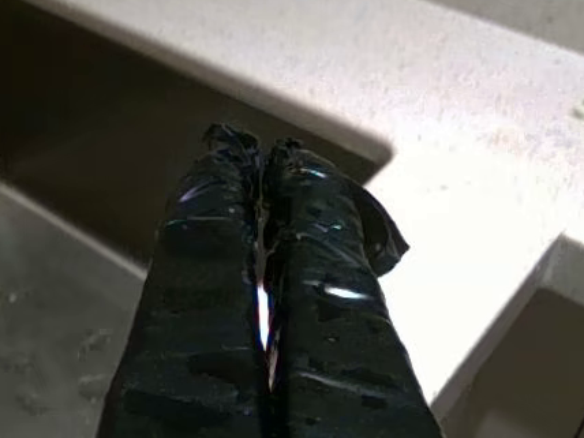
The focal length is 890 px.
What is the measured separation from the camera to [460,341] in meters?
0.418

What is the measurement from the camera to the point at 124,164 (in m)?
0.658

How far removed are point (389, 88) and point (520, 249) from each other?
14.7 centimetres

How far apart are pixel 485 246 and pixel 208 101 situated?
21.1 centimetres

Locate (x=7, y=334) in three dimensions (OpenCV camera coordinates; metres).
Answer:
(-0.211, 0.086, 0.642)

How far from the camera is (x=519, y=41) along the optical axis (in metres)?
0.615

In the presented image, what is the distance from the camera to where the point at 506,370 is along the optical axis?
1.784 feet

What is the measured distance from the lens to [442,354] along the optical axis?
0.412m

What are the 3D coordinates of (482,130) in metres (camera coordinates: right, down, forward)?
(0.108, -0.051, 0.542)

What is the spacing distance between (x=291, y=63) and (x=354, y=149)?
0.259 feet

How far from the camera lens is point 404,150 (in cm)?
52.1

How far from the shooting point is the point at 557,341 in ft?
1.681

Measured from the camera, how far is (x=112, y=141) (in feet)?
2.138

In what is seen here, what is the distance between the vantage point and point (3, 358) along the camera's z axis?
24.70 inches

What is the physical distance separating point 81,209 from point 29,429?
0.193 metres

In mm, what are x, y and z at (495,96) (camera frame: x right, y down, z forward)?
(120, -74, 568)
